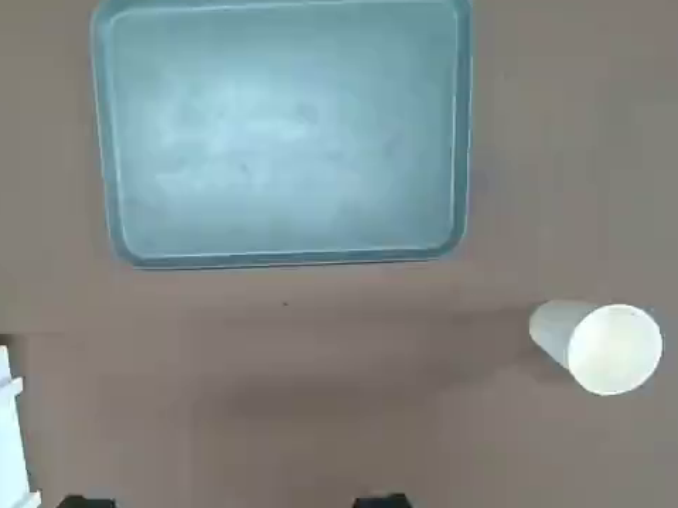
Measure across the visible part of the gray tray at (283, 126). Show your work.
Actual span ≈ 35.4 cm
Edges: (99, 128), (469, 128)
Span in the image = 469 - 99 = 370 px
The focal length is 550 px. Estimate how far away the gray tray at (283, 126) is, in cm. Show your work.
Distance = focal length · actual span / span in the image = 550 · 35.4 / 370 = 52.6 cm
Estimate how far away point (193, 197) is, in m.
0.538
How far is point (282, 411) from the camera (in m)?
0.586
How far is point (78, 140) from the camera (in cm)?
53.1
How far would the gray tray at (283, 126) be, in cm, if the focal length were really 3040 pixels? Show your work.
Distance = focal length · actual span / span in the image = 3040 · 35.4 / 370 = 290.9 cm
